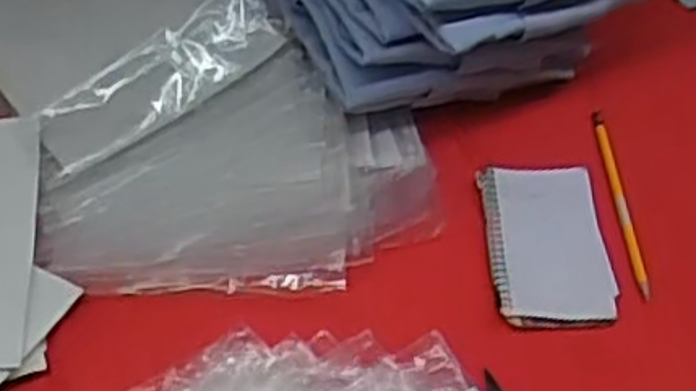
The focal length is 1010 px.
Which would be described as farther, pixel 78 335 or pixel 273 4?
pixel 273 4

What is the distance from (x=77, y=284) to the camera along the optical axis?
716mm

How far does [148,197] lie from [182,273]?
0.226 feet

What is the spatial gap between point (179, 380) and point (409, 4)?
0.302m

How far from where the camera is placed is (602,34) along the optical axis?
847 millimetres

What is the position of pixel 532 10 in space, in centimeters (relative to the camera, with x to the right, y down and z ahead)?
(13.4, -13.4, 72.1)

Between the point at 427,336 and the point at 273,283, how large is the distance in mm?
125

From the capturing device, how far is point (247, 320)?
704 mm

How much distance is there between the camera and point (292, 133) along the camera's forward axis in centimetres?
76.6

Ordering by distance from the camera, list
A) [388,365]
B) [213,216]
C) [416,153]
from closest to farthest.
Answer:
[388,365], [213,216], [416,153]

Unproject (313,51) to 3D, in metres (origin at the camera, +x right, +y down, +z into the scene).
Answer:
(-0.028, -0.118, 0.815)

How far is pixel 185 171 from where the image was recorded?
75.3cm

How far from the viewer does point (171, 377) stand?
669 mm

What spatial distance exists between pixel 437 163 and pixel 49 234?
0.965ft

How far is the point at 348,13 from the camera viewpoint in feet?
2.528

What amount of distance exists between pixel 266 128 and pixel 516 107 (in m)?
0.223

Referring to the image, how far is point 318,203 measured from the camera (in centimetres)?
74.0

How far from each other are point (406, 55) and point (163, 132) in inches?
7.77

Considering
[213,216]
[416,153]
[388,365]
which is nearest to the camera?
[388,365]

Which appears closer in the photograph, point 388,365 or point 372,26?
point 388,365

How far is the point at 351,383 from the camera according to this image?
65.7cm

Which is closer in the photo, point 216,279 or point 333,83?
point 216,279

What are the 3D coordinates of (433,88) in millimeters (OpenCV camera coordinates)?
(69, -85, 798)
